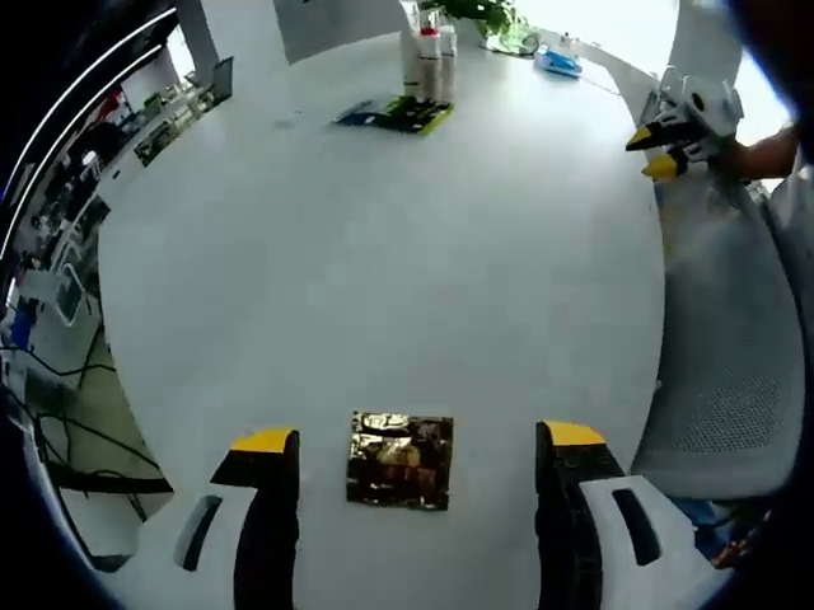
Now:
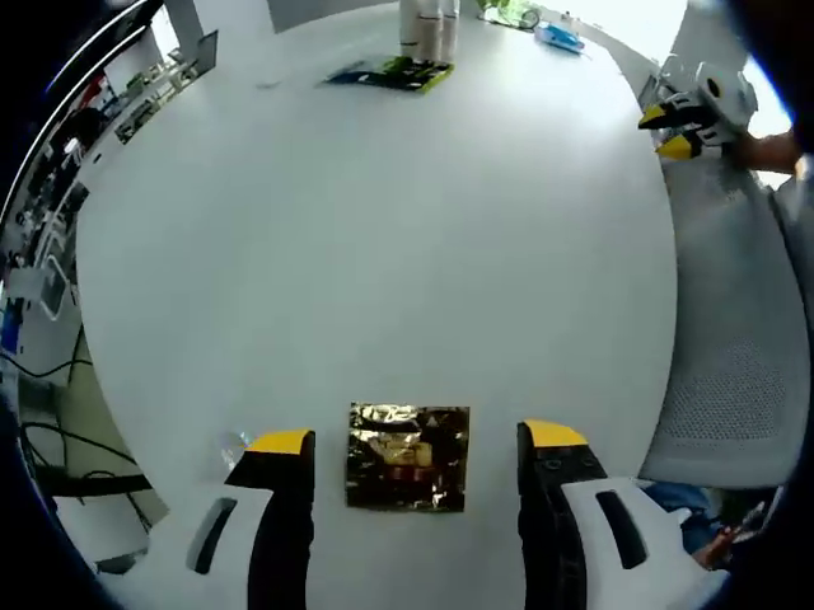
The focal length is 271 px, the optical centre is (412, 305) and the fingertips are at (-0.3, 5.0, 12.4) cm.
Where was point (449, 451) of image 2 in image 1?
[434, 456]
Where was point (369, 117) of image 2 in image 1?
[375, 158]
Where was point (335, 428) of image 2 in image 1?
[338, 433]
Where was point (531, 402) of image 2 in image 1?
[520, 412]
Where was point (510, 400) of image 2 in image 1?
[501, 411]
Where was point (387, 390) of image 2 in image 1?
[385, 397]
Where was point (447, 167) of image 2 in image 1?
[445, 205]
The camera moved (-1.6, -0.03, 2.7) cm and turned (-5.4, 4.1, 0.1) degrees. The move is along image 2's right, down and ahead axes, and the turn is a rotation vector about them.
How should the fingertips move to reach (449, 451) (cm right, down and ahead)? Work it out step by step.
Match in image 1: (434, 456)
Lens distortion: large, but it has little effect on this depth
Without the rotation = (434, 456) rotated by (5.4, -4.1, -0.1) degrees = (414, 424)
Shift in x = 414 - 449 = -35 px
Pixels from centre = 414 - 412 = 2 px
Depth = (focal length * move right - pixels from centre * move ahead) / shift = (271 * (-1.6) - 2 * 2.7) / (-35) = (-433.6 - 5.4) / (-35) = -439 / (-35) = 12.5 cm
Right of the camera ≈ 2.0 cm
Down from the camera ≈ 7.7 cm
From the fingertips = (right, down, depth) - fingertips = (2.0, 7.7, 12.5) - (-0.3, 5.0, 12.4) = (2.3, 2.7, 0.1) cm
If I closed now, would that point be between the fingertips? no
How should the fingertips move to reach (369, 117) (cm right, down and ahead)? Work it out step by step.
Match in image 1: (375, 158)
Lens distortion: too large to triangulate
Depth by eye ≈ 21.9 cm
Right of the camera ≈ -4.2 cm
Down from the camera ≈ -18.6 cm
From the fingertips = (right, down, depth) - fingertips = (-4.2, -18.6, 21.9) - (-0.3, 5.0, 12.4) = (-3.9, -23.6, 9.5) cm
If I closed now, would that point be between the fingertips? no
